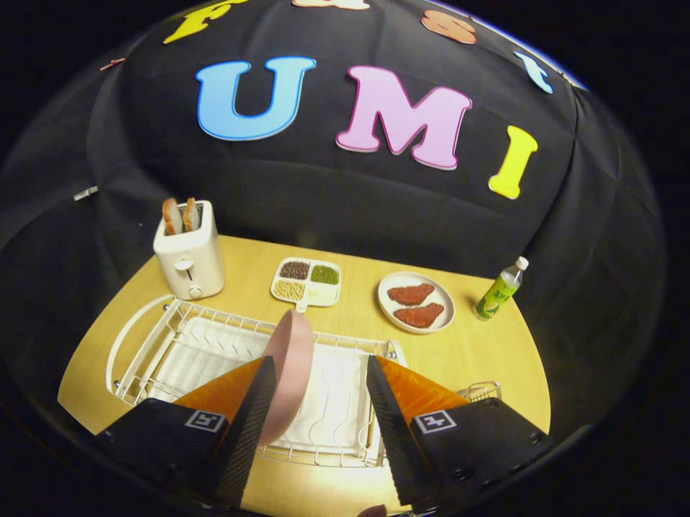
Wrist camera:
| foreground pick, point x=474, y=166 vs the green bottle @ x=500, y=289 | The green bottle @ x=500, y=289 |
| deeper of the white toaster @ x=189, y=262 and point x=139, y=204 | Point x=139, y=204 |
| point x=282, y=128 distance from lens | 51.7 cm |
